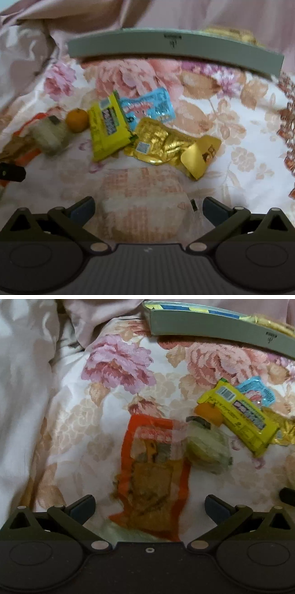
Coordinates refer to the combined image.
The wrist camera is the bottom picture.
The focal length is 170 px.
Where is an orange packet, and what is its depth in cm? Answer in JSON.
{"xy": [153, 474], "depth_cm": 15.0}
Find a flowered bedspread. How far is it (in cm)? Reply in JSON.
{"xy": [125, 358], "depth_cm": 20.8}
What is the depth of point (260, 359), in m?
0.197
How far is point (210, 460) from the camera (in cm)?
15.2
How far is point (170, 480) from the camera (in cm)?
15.0
